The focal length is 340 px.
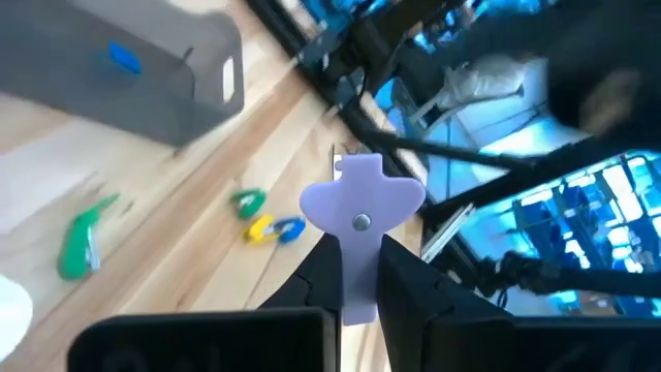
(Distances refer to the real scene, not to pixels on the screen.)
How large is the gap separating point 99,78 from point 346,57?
392mm

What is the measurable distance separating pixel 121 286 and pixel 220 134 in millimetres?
198

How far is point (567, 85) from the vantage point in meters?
0.150

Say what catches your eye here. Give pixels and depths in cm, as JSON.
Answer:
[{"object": "lavender stapler remover", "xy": [360, 211], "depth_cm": 9.5}]

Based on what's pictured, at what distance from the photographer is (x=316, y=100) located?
59.3 cm

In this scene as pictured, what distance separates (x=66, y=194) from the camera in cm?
25.1

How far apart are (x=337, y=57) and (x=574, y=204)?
14.873 feet

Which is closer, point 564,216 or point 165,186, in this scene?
point 165,186

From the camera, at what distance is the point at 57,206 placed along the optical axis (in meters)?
0.244

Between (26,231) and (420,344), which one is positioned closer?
(420,344)

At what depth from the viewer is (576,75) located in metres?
0.148

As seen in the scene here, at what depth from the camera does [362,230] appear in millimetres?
96

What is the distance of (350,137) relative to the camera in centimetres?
63.2

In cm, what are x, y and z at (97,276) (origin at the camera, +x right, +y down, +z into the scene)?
(-17.4, 6.4, 24.5)

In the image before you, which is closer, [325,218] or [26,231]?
[325,218]

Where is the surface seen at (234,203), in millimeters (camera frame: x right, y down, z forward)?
(-107, 15, 368)

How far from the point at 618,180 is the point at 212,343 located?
475.7 centimetres

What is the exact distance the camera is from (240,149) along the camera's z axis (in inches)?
16.00
